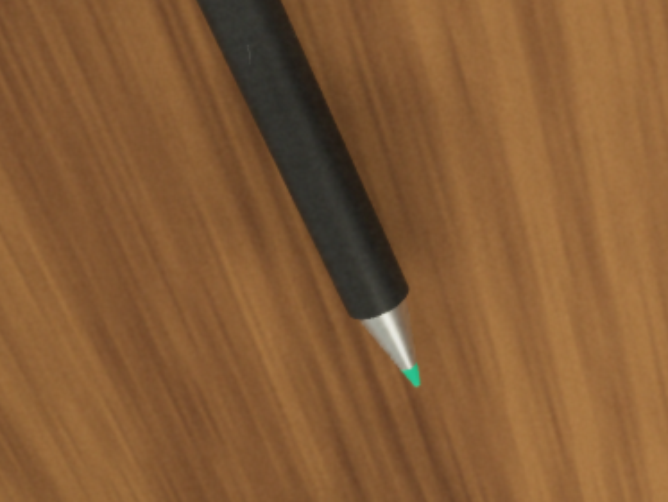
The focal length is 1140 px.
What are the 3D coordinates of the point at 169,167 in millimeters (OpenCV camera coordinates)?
(-33, -17, 231)

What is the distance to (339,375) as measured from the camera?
0.825ft

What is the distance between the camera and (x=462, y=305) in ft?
0.785

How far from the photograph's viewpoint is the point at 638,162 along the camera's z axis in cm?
21.9

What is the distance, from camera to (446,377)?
0.249 m

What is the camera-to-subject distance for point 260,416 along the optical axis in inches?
10.22

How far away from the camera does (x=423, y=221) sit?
0.231 m

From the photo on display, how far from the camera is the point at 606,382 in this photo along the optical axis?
24.5cm

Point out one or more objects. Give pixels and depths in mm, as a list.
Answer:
- marker (285, 101): 207 mm

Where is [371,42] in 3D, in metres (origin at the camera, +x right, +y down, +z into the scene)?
(0.007, -0.038, 0.214)

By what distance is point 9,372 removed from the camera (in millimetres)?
261
